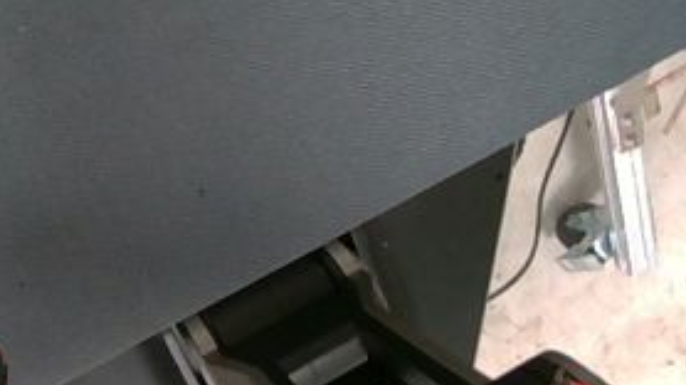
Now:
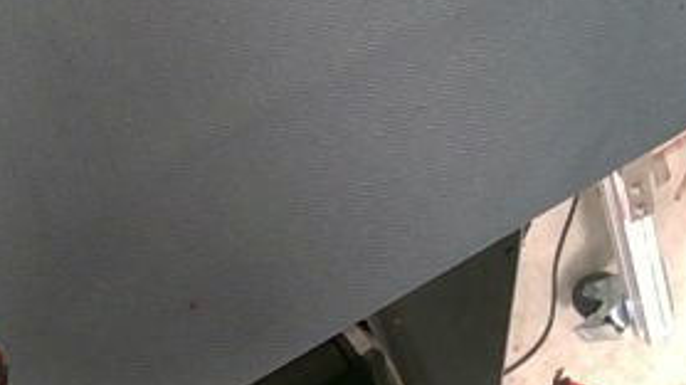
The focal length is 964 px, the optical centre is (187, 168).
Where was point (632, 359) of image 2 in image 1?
[613, 290]
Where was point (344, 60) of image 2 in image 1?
out of view
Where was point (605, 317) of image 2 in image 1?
[588, 248]
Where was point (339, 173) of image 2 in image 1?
[363, 54]
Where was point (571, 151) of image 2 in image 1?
[608, 42]
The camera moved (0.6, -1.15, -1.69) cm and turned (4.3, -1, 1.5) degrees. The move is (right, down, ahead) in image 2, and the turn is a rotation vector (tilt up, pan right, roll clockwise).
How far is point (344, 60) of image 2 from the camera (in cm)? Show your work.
In image 1: out of view, so can't triangulate
Depth ≈ 22.3 cm
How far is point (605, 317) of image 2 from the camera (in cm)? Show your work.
In image 1: (588, 248)
Lens distortion: small
Corrected for the turn = (588, 248) rotated by (-4.3, 1, -1.5) degrees = (614, 311)
Parallax in x = 614 - 605 = 9 px, too small to triangulate
Depth ≈ 132.2 cm
